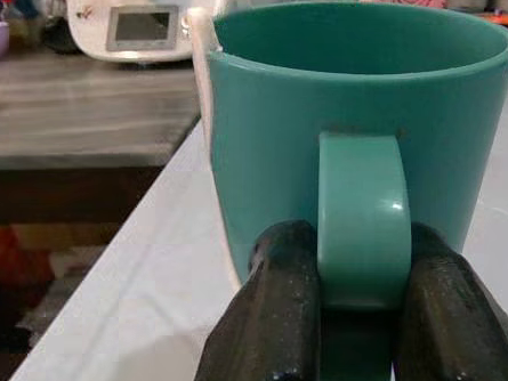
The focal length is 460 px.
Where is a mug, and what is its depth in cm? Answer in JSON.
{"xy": [351, 112], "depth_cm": 8.6}
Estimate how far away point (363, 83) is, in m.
0.083
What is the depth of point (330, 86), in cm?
8.3
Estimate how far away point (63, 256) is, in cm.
110.0
